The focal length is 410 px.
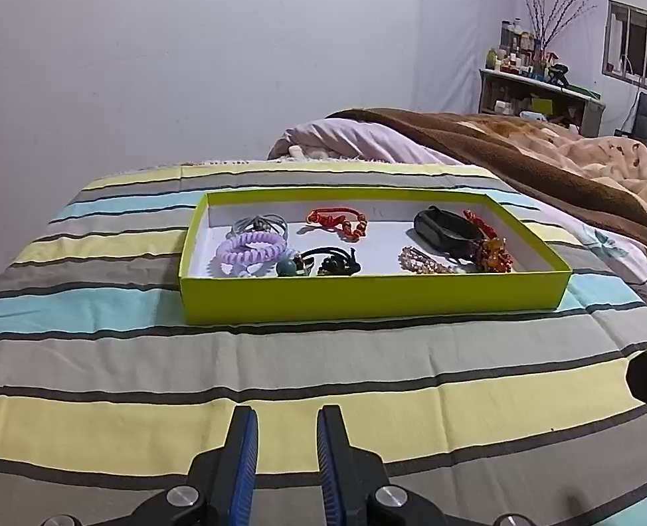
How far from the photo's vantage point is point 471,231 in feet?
1.194

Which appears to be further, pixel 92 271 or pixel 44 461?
pixel 92 271

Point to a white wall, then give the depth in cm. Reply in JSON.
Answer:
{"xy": [163, 46], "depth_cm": 113.2}

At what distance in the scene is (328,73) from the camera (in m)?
1.584

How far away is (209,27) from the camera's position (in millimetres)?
1199

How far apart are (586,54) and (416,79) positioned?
4.307 feet

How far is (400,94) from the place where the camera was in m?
1.897

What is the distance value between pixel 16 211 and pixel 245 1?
41.53 inches

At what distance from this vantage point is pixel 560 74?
2048mm

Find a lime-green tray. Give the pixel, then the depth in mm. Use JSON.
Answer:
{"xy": [375, 299], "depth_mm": 251}

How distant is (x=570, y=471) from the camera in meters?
0.158

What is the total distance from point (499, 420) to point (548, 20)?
2.947 meters

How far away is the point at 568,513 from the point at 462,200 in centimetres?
31.4

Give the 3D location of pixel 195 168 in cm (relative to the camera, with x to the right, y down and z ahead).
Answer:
(-17.1, -13.2, 52.6)

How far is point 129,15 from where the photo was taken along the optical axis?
101.3cm

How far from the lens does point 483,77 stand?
7.483 ft

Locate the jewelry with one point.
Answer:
[339, 265]

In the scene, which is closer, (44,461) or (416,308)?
(44,461)

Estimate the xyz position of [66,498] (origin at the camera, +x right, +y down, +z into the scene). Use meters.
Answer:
(-0.112, 0.100, 0.129)
